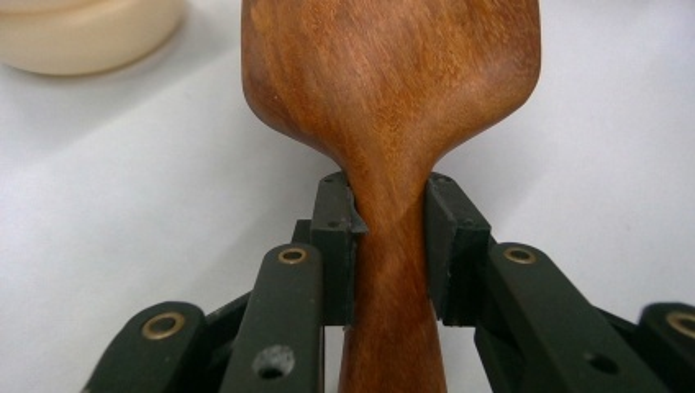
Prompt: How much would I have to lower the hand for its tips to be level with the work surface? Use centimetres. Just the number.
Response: 3.1

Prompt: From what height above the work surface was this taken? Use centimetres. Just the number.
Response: 12.8

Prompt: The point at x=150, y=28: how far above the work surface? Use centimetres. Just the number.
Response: 1.7

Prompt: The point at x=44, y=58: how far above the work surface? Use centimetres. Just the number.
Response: 1.7

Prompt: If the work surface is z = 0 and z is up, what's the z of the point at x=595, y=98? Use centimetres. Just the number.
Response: 0.0

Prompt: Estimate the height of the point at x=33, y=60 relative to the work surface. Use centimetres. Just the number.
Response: 1.5

